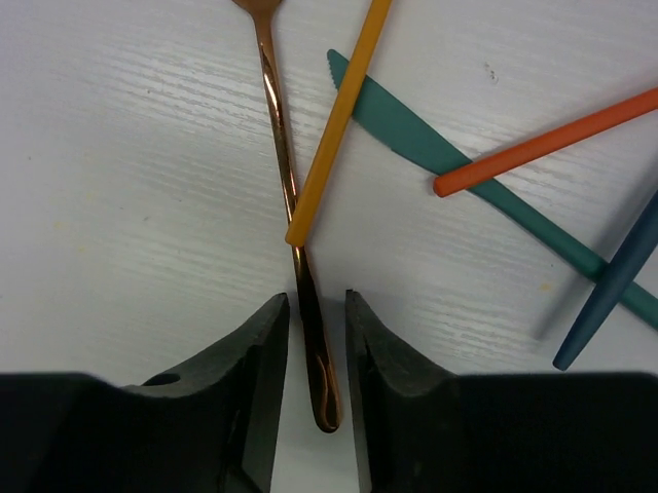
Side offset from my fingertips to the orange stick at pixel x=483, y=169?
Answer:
It's 5.5 cm right.
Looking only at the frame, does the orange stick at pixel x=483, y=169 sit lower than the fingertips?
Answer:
No.
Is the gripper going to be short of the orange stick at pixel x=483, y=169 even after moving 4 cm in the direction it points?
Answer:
no
